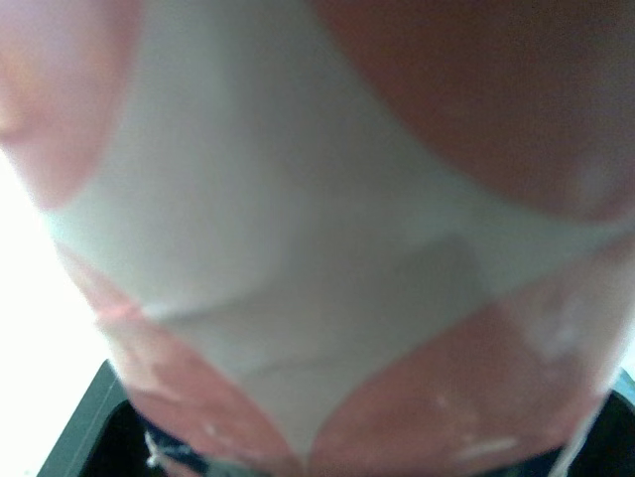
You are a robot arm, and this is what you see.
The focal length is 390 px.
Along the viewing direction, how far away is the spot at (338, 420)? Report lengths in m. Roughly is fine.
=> 0.07
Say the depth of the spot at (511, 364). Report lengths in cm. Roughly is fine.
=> 8
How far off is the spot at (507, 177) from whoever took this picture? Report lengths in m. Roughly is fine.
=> 0.09
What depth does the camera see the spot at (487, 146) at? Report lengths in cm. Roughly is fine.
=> 9
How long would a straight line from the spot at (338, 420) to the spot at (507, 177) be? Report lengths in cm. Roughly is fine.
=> 6
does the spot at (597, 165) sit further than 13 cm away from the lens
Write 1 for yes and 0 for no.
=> 0
